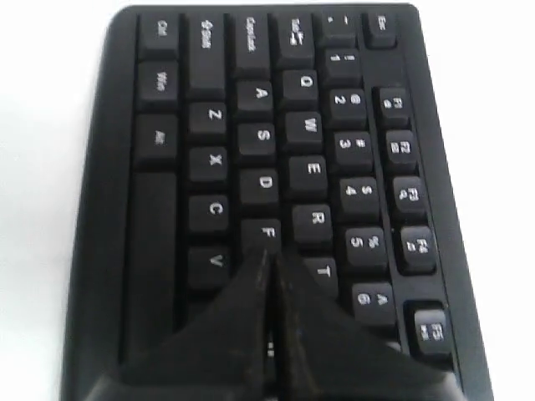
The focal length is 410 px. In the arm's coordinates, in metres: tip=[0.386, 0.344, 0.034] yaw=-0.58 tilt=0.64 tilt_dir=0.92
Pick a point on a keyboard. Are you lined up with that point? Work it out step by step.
Keyboard: pixel (272, 127)
Going straight down, the gripper lands at: (266, 299)
Error right in the picture ≈ 0.001 m
Error up in the picture ≈ 0.065 m
Picture right, in the arm's axes = (cos(yaw), sin(yaw)) = (cos(-0.58), sin(-0.58)) = (0.836, -0.548)
Picture up, in the arm's axes = (-sin(yaw), cos(yaw)) = (0.548, 0.836)
Move = error right × picture right + error up × picture up = 0.001 × (0.836, -0.548) + 0.065 × (0.548, 0.836) = (0.036, 0.054) m
Goal = tip + move = (0.386, 0.344) + (0.036, 0.054) = (0.422, 0.398) m
Length of the move = √(0.036² + 0.054²) = 0.065 m
Lined up (within 0.02 m)? 0.065 ≥ 0.02, so no
